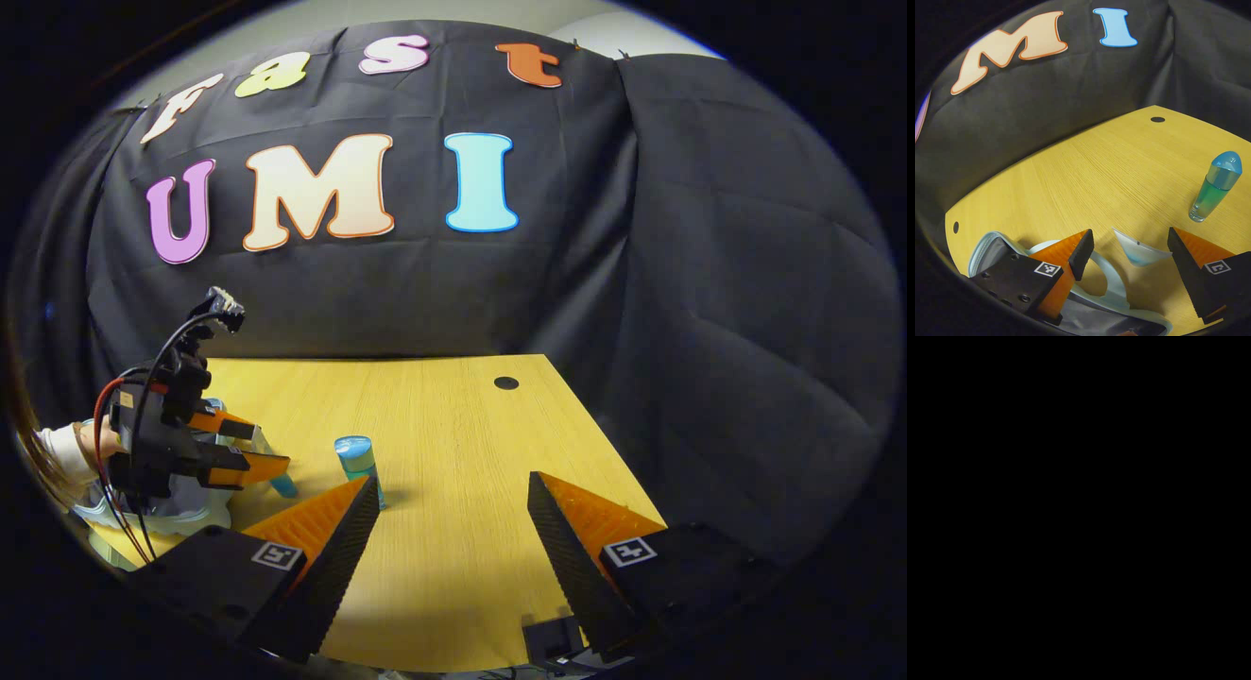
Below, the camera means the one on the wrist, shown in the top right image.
Relative to the camera, the light wooden bench at (x=1110, y=163) sits at a depth of 35 cm.
The actual distance between the light wooden bench at (x=1110, y=163) and the blue-green bottle at (x=1215, y=186) is close to 25 cm.
In this photo, of the blue-green bottle at (x=1215, y=186) and the spot at pixel (x=1035, y=150), the more distant one is the spot at pixel (x=1035, y=150).
Depth comparison of the spot at pixel (x=1161, y=244) and the spot at pixel (x=1197, y=71): the farther is the spot at pixel (x=1197, y=71).
